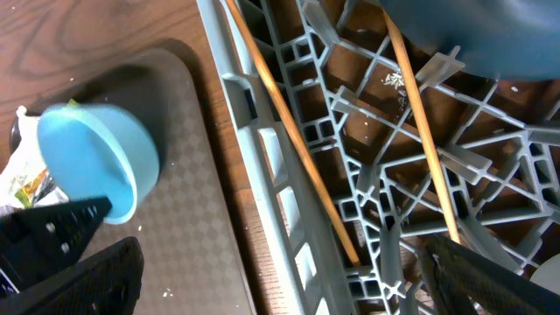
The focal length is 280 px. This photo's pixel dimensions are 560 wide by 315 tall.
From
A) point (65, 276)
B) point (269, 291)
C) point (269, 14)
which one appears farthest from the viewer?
point (269, 291)

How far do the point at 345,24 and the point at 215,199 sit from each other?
7.75 inches

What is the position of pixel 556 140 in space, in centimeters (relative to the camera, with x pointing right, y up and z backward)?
(16.7, 0.9, -16.8)

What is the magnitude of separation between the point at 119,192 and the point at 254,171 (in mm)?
214

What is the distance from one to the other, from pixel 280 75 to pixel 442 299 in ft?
0.636

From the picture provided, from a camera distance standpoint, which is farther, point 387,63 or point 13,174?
point 13,174

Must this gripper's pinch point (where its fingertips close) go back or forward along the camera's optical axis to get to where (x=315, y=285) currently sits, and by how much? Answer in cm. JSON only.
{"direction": "forward", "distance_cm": 9.5}

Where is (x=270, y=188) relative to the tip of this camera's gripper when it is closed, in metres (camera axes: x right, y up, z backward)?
(-0.004, 0.016, -0.069)

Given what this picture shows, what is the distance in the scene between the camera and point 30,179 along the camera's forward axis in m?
0.325

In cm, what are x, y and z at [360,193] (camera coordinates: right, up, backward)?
(6.2, -2.8, -21.2)

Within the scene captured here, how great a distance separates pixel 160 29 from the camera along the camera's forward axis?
28.7cm

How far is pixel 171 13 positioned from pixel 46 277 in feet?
0.836

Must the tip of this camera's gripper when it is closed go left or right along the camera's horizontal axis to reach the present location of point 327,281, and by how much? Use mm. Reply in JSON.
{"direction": "right", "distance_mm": 36}

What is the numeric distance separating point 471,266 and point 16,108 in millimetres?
519

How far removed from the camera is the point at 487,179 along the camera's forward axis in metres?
0.194

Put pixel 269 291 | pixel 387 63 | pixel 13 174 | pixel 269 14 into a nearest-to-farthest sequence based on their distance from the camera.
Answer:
pixel 387 63 < pixel 269 14 < pixel 269 291 < pixel 13 174

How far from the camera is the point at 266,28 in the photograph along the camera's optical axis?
0.235 metres

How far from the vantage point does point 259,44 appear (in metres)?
0.211

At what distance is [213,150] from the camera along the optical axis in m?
0.283

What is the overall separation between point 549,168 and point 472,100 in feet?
0.208

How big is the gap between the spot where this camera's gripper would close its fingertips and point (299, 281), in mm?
81

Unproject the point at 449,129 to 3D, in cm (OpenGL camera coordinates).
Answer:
(12.7, 1.9, -20.8)

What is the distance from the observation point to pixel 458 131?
0.637ft

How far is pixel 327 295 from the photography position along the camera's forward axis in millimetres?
196

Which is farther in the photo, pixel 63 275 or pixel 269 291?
pixel 269 291

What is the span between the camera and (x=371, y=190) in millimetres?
206
